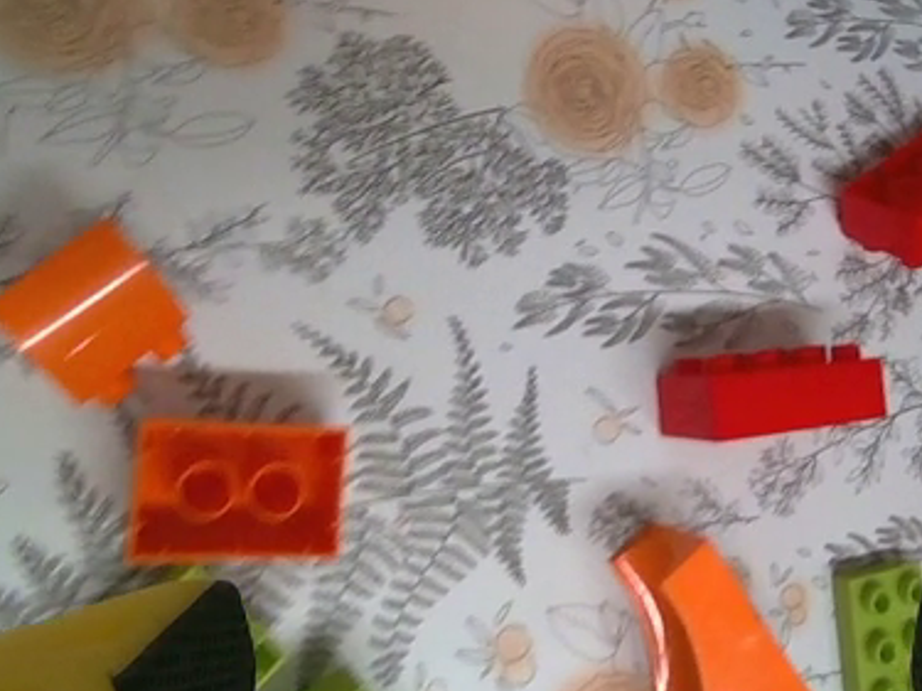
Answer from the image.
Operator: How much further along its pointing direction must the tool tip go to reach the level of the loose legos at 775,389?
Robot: Around 16.6 cm to go.
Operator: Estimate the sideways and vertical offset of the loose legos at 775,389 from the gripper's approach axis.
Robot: Move 5.9 cm to the right and 8.0 cm down.
